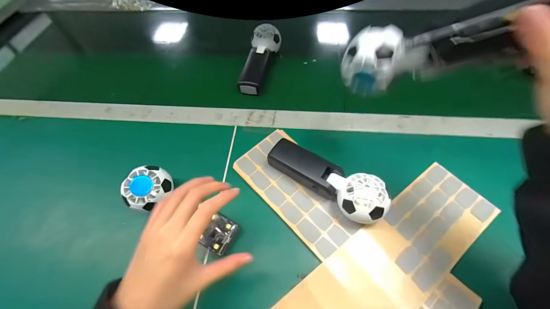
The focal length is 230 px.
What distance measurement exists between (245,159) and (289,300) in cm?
20.4

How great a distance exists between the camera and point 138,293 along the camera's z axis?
19.2 centimetres

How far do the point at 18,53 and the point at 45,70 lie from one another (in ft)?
0.472

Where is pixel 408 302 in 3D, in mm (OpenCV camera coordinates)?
(151, 169, 264)

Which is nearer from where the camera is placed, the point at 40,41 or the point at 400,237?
the point at 400,237

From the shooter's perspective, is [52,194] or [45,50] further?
[45,50]

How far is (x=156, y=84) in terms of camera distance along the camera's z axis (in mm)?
1389

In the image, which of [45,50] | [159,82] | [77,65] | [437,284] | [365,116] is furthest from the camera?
[159,82]

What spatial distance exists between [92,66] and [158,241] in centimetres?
125.7

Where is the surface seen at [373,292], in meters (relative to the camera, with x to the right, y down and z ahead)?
(0.116, 0.163, 0.274)

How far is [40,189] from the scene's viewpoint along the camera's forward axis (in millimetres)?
721

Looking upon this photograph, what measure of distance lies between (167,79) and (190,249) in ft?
5.047

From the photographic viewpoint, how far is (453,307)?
0.261 metres

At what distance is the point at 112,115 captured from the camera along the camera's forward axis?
0.465 meters

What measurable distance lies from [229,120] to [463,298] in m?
0.407

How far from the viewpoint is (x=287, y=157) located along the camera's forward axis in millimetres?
338

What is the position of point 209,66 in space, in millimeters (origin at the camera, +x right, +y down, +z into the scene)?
(-490, -657, 1725)

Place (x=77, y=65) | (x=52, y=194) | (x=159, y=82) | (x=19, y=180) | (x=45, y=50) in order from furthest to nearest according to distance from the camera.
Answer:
(x=159, y=82)
(x=77, y=65)
(x=45, y=50)
(x=52, y=194)
(x=19, y=180)

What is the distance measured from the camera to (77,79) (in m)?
1.003

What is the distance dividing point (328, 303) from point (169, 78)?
158.7cm

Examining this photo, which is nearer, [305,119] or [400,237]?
[400,237]

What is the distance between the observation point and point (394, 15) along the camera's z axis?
624 millimetres

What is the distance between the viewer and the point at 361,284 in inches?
11.00
